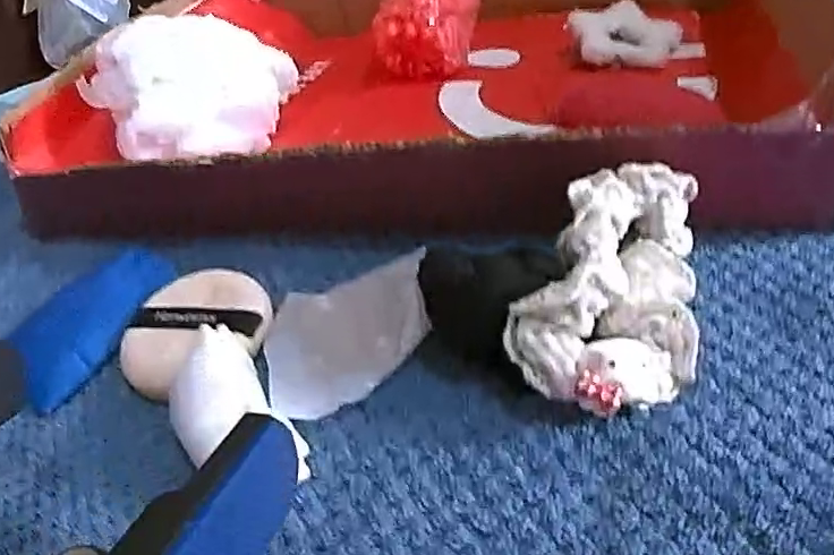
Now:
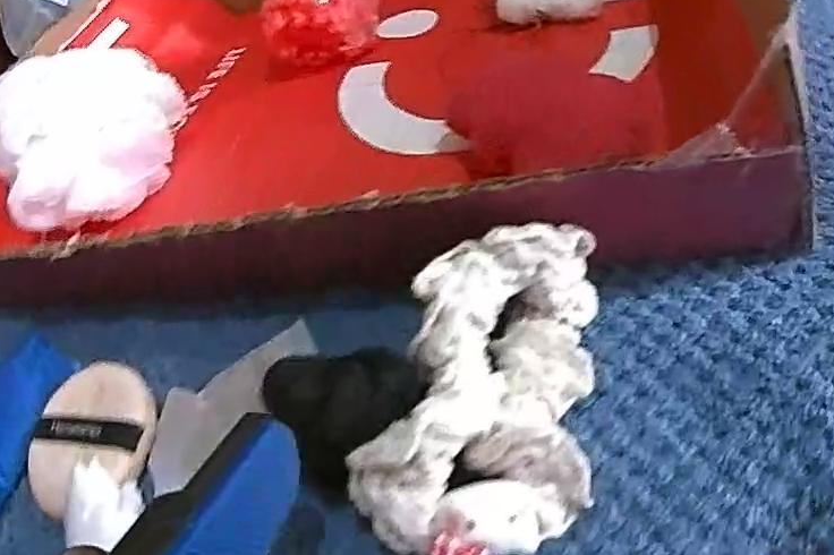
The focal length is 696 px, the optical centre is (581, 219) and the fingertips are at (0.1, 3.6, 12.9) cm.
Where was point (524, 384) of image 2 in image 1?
[644, 281]
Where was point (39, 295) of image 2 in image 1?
[135, 220]
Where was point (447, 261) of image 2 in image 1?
[588, 181]
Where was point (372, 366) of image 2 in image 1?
[521, 256]
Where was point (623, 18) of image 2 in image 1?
[686, 71]
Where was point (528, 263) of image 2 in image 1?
[652, 191]
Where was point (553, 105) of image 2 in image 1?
[654, 104]
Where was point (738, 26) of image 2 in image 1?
[792, 69]
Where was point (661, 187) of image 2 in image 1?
[751, 152]
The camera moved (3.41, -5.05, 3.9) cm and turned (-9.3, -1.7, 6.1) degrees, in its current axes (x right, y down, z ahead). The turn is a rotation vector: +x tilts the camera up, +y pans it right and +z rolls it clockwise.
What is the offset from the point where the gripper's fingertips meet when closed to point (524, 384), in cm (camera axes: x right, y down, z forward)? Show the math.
In image 1: (644, 281)
Lens distortion: small
Without the rotation = (644, 281) rotated by (9.3, 1.7, -6.1) degrees = (665, 160)
Disparity in y = 160 − 384 = -224 px
Pixels from centre = 160 − 219 = -59 px
Depth = (focal length × move down − pixels from centre × move ahead) / disparity = (696 × (-5.05) − (-59) × 3.9) / (-224) = (-3514.8 − (-230.1)) / (-224) = -3284.7 / (-224) = 14.7 cm
Right of the camera = (x − centre x) × depth / focal length = (524 − 581) × 14.7 / 696 = -1.2 cm
Down from the camera = (y − centre y) × depth / focal length = (384 − 219) × 14.7 / 696 = 3.5 cm
From the fingertips = (right, down, depth) − fingertips = (-1.2, 3.5, 14.7) − (0.1, 3.6, 12.9) = (-1.3, -0.1, 1.8) cm
If I closed now, would that point be between the fingertips? no
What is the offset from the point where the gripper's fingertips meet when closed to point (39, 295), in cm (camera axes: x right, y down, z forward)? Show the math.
In image 1: (135, 220)
Lens distortion: too large to triangulate
Depth by eye ≈ 20.6 cm
Right of the camera ≈ -20.8 cm
Down from the camera ≈ 2.9 cm
From the fingertips = (right, down, depth) − fingertips = (-20.8, 2.9, 20.6) − (0.1, 3.6, 12.9) = (-20.9, -0.7, 7.7) cm
If I closed now, would that point be between the fingertips? no
